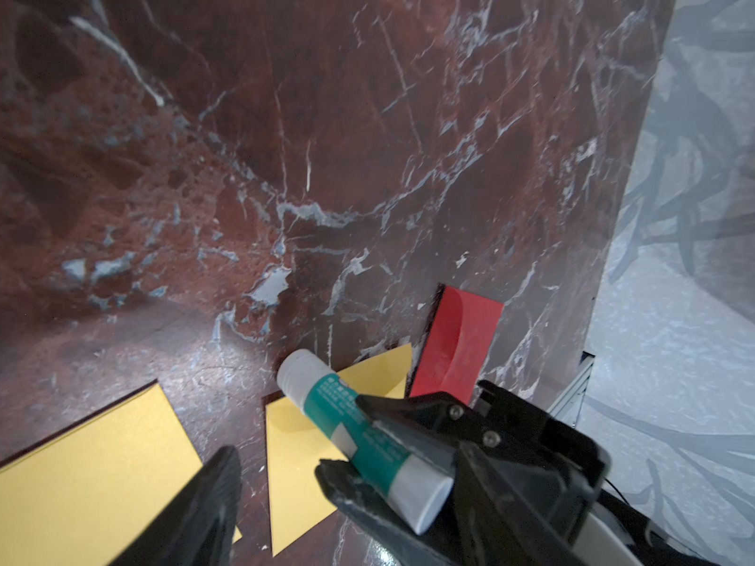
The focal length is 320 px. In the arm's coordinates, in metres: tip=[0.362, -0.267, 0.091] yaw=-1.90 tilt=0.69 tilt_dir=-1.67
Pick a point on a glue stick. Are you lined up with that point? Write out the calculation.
Glue stick: at (354, 426)
Spot straight below the gripper: (246, 352)
Gap right in the picture ≈ 0.022 m
Gap up in the picture ≈ -0.016 m
Picture right, in the arm's axes = (cos(yaw), sin(yaw)) = (cos(-1.90), sin(-1.90)) = (-0.323, -0.946)
Picture up, in the arm's axes = (-sin(yaw), cos(yaw)) = (0.946, -0.323)
Move = gap right × picture right + gap up × picture up = 0.022 × (-0.323, -0.946) + (-0.016) × (0.946, -0.323) = (-0.022, -0.016) m
Target = tip + move = (0.362, -0.267) + (-0.022, -0.016) = (0.340, -0.283) m
Length of the move = √((-0.022)² + (-0.016)²) = 0.027 m
Lined up (within 0.02 m)? 0.027 ≥ 0.02, so no
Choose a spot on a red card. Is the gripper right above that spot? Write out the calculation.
Red card: at (455, 343)
Spot straight below the gripper: (246, 352)
Gap right in the picture ≈ 0.166 m
Gap up in the picture ≈ -0.048 m, ignoring height (the point only appears above the landing spot because of the viewpoint)
Picture right, in the arm's axes = (cos(yaw), sin(yaw)) = (cos(-1.90), sin(-1.90)) = (-0.323, -0.946)
Picture up, in the arm's axes = (-sin(yaw), cos(yaw)) = (0.946, -0.323)
Move = gap right × picture right + gap up × picture up = 0.166 × (-0.323, -0.946) + (-0.048) × (0.946, -0.323) = (-0.099, -0.142) m
Target = tip + move = (0.362, -0.267) + (-0.099, -0.142) = (0.263, -0.409) m
Length of the move = √((-0.099)² + (-0.142)²) = 0.173 m
Lined up (within 0.02 m)? 0.173 ≥ 0.02, so no
